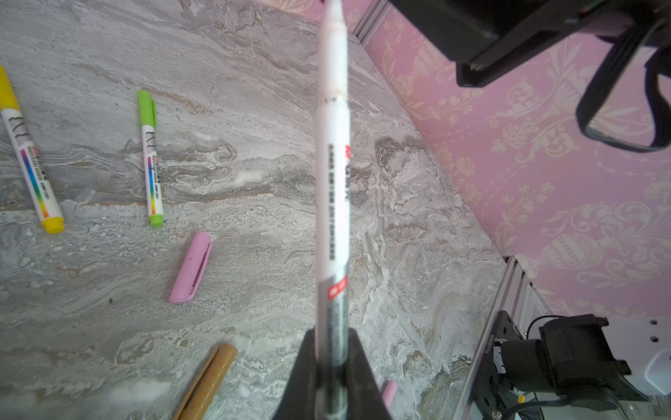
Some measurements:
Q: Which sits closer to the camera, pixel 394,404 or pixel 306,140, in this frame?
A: pixel 394,404
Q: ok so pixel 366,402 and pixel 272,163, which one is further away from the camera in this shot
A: pixel 272,163
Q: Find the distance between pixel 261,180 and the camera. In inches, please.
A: 11.4
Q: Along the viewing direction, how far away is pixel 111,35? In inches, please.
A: 10.4
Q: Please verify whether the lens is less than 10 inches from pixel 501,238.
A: no
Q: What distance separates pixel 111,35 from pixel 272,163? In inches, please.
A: 8.5
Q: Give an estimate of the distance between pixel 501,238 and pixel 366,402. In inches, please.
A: 27.7
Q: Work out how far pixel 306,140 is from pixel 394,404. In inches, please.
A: 13.2
